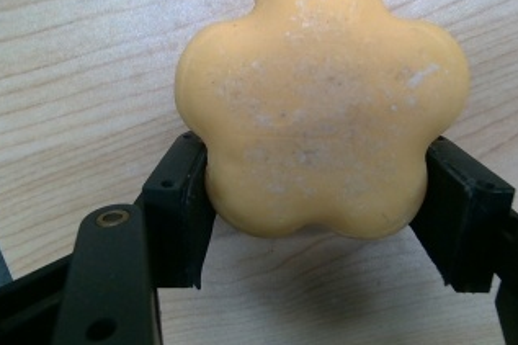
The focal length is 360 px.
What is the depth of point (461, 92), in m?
0.07
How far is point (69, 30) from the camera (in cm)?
10.6
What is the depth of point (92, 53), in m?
0.11
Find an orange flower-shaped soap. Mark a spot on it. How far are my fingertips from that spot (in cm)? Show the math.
Where the fingertips would meet: at (303, 172), depth ≈ 11.4 cm
Orange flower-shaped soap: at (322, 89), depth ≈ 7.1 cm
Ahead = object depth - fingertip depth = 7.1 - 11.4 = -4.3 cm
Right of the fingertips ≈ 0.0 cm
Down from the fingertips ≈ -1.9 cm
Straight-line distance = √(ahead² + right² + down²) = √((-4.3)² + 0.0² + (-1.9)²) = 4.7 cm
